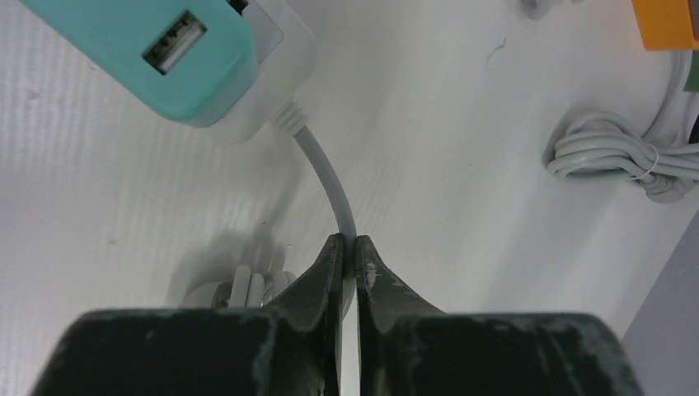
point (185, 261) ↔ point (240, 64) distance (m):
0.131
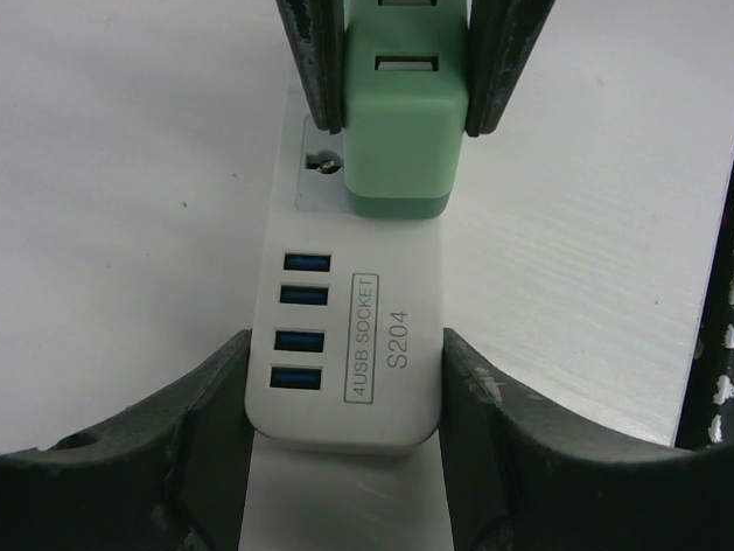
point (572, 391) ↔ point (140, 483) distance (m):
0.128
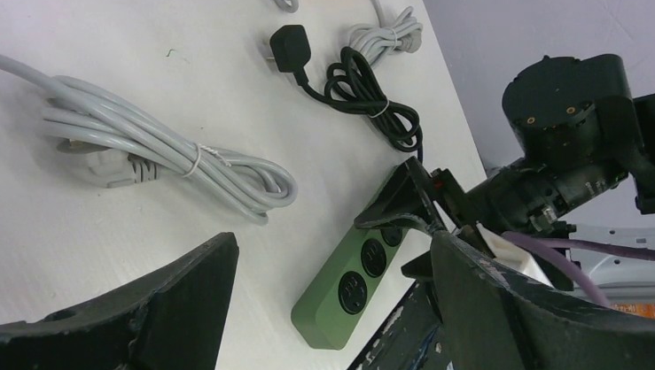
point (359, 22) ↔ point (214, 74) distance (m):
0.250
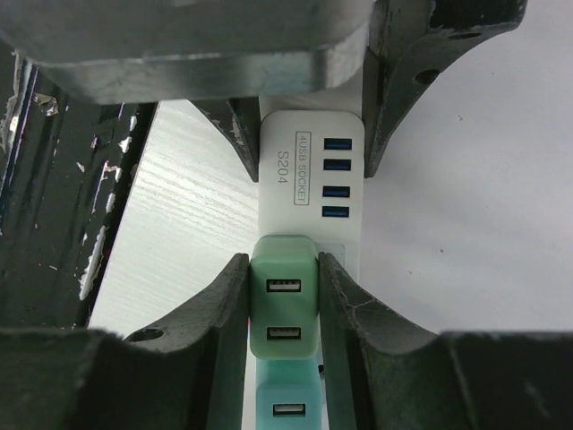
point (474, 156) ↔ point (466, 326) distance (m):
0.094
